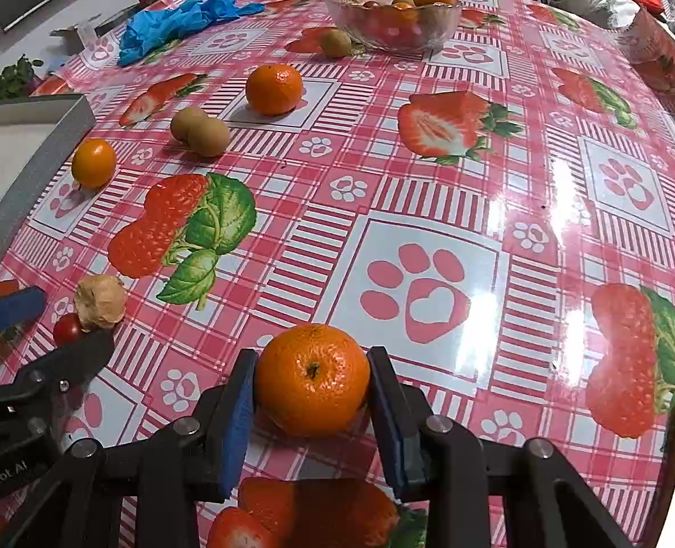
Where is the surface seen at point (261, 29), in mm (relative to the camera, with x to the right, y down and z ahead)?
(-82, -283, 325)

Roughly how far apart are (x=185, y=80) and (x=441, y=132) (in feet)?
0.786

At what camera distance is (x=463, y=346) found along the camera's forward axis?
13.0 cm

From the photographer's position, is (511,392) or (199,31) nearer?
(511,392)

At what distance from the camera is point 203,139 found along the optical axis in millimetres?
188

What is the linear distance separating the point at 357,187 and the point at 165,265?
0.107 m

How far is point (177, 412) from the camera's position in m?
0.125

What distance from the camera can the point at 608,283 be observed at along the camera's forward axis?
0.443 ft

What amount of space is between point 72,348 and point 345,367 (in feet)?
0.375

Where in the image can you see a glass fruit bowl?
(390, 18)

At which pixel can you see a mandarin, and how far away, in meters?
(312, 378), 0.097 meters

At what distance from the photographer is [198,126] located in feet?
0.616

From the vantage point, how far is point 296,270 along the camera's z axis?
0.154 meters

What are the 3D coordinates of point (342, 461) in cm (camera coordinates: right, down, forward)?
(0.3, 6.6, 11.1)

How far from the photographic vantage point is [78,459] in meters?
0.054

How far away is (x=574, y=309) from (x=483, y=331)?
1.94 inches

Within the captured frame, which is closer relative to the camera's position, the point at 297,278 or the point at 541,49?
the point at 297,278

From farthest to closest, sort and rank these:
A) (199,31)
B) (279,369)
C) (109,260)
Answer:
(199,31)
(109,260)
(279,369)

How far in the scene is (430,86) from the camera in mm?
225

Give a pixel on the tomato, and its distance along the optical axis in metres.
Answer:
(66, 329), 0.130 metres
